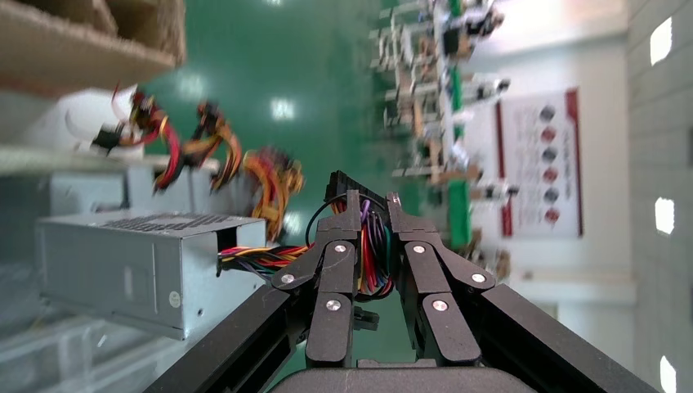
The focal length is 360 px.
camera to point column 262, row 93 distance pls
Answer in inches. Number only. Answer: 76.2
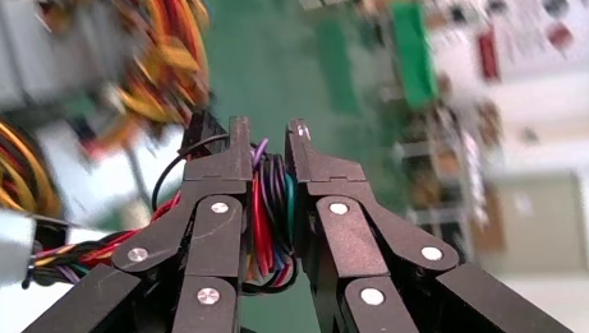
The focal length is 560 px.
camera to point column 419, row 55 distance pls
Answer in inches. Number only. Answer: 203.1
